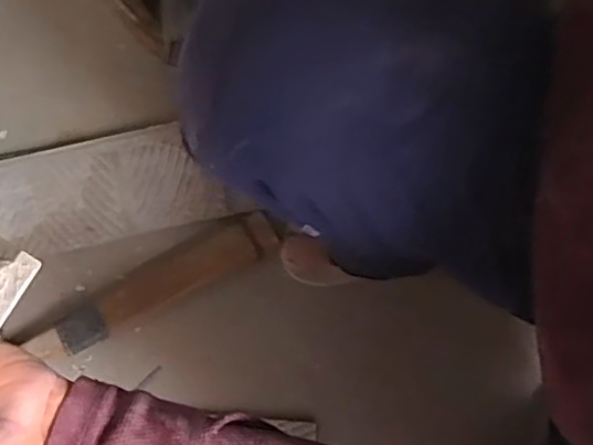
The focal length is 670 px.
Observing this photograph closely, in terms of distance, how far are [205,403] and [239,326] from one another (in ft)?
0.262

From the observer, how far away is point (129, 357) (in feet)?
1.912

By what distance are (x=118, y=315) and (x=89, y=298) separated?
4.0cm

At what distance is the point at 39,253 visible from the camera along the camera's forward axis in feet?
1.881

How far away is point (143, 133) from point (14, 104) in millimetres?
134

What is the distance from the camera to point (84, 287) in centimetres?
59.7

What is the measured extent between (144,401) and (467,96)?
0.655ft

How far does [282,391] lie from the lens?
2.052ft

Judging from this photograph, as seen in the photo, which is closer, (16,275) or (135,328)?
(16,275)

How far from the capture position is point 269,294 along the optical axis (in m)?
0.649

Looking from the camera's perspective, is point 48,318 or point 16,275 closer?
point 16,275

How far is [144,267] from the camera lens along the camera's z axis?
0.606 meters

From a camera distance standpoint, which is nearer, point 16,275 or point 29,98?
point 16,275

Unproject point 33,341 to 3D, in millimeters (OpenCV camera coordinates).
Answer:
(-240, 109, 569)

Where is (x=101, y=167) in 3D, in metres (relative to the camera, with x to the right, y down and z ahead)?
(-0.184, -0.052, 0.609)

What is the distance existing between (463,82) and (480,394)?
18.30 inches

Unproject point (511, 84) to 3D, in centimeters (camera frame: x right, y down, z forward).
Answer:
(8.1, -5.3, 29.4)

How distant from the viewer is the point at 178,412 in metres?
0.333

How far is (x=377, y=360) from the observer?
0.668 metres

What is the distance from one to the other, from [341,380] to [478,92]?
1.363 feet

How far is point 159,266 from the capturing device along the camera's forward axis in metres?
0.611
